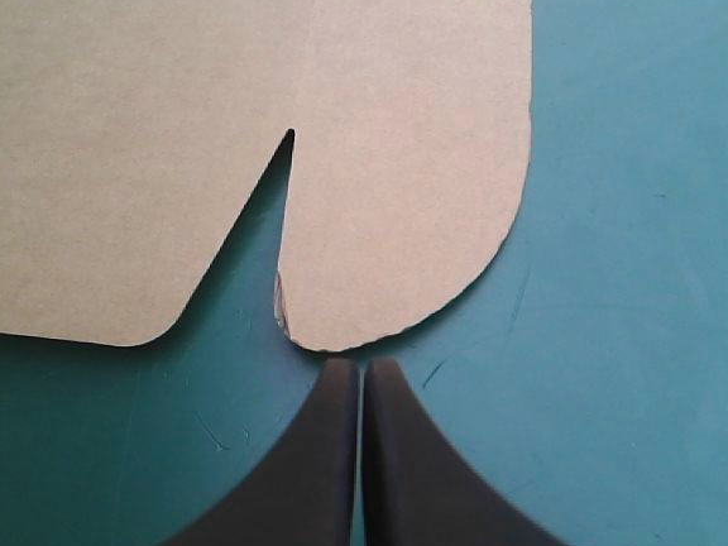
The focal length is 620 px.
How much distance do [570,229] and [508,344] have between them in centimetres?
5.3

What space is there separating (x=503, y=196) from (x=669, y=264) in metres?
0.07

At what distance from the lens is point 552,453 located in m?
0.21

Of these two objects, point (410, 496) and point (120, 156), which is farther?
point (120, 156)

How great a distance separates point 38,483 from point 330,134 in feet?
0.55

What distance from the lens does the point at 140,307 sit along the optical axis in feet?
0.78

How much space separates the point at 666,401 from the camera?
220mm

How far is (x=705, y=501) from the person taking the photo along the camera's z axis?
0.684 ft

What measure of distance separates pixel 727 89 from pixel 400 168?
0.14m

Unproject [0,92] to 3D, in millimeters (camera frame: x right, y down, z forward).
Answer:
(-163, -81, 276)

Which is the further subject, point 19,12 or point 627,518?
point 19,12

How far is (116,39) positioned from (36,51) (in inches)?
1.49

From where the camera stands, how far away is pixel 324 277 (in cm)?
23.9

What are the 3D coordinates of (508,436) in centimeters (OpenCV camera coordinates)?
(4.9, 5.5, 21.8)

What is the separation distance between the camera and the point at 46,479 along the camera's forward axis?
0.719 feet

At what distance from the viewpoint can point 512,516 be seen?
73 mm

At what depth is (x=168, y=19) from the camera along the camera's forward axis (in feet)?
0.94

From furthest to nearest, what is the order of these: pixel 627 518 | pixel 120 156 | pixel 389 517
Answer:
pixel 120 156 > pixel 627 518 > pixel 389 517

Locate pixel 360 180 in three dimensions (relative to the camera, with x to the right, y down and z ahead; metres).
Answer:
(-0.001, -0.038, 0.253)

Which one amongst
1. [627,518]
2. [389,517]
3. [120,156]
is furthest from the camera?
[120,156]

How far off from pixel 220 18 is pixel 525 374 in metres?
0.21

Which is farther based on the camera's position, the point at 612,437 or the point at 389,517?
the point at 612,437

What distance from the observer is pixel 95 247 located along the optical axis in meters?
0.25
